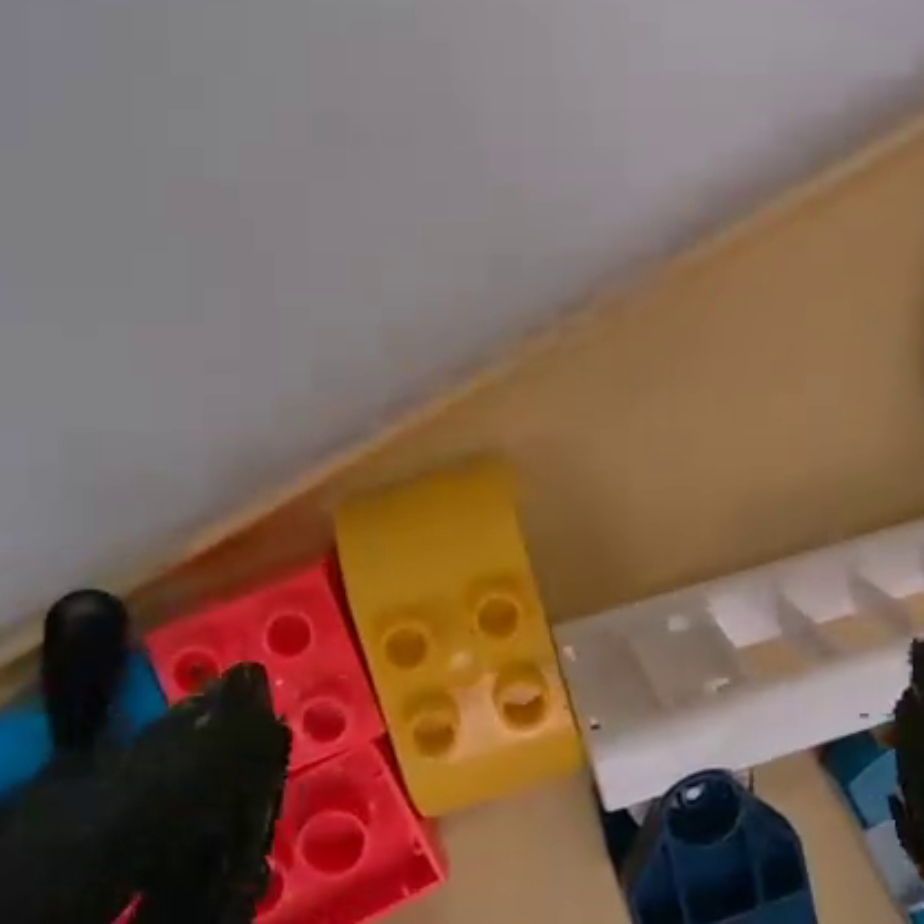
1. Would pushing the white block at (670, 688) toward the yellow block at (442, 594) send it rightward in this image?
no
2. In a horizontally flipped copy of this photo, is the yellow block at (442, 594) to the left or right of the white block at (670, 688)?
right
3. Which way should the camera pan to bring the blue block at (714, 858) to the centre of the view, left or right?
right
